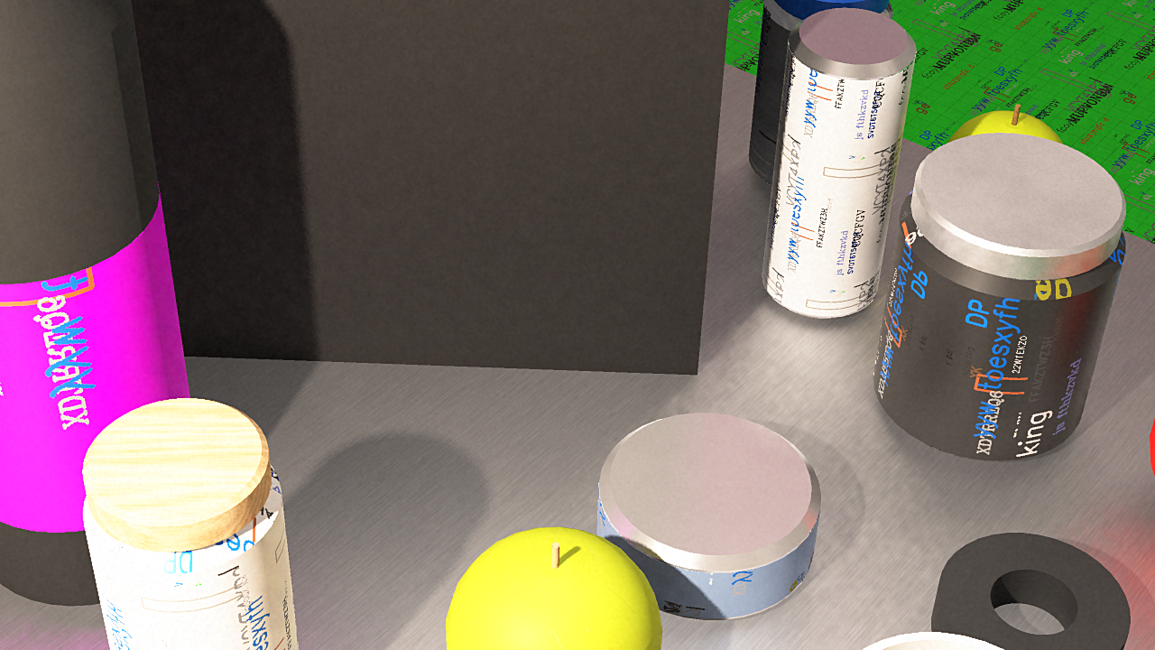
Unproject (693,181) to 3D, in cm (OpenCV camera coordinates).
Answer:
(4.6, -5.7, 74.6)

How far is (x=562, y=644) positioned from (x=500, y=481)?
151 mm

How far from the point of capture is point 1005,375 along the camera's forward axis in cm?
73.6

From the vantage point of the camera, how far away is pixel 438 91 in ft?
2.368

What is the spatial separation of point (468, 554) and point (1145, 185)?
1.573 metres

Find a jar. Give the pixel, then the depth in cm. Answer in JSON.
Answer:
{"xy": [188, 531], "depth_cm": 55.9}

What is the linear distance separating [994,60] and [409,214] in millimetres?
1688

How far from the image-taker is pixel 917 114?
2.222 meters

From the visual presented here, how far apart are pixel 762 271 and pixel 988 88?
1.495 metres

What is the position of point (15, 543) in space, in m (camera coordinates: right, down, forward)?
(-0.206, 0.080, 0.685)

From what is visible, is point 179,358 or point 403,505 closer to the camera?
point 179,358

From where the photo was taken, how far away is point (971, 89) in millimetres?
2266

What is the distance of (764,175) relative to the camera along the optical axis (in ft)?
2.993

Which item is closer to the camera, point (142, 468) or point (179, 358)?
point (142, 468)

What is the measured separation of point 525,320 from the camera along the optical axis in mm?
795

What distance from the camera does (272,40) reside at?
70.9cm

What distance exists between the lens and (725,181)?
0.923 m

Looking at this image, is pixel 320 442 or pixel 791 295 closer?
pixel 320 442
